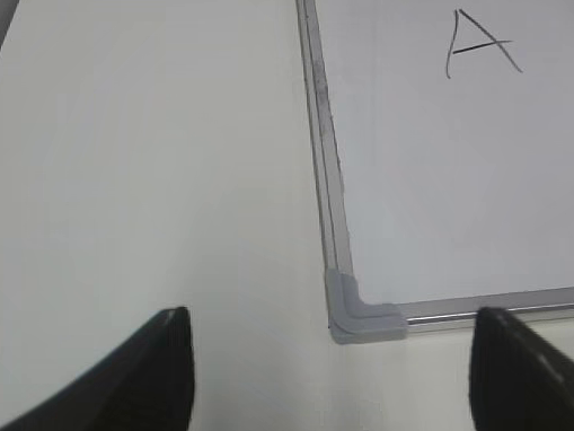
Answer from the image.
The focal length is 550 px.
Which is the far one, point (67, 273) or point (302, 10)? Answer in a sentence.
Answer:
Comparing point (302, 10) and point (67, 273), the more distant object is point (302, 10).
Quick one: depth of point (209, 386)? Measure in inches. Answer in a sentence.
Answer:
In this image, the depth of point (209, 386) is roughly 13.6 inches.
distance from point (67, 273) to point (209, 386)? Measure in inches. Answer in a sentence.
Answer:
The direct distance between point (67, 273) and point (209, 386) works out to 5.4 inches.
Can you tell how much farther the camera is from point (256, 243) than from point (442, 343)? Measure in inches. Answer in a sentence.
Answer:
Subtracting the depth of point (442, 343) from that of point (256, 243) gives 2.2 inches.
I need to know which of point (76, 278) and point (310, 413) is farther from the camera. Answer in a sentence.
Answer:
From the camera's viewpoint, the farther of point (76, 278) and point (310, 413) is point (76, 278).
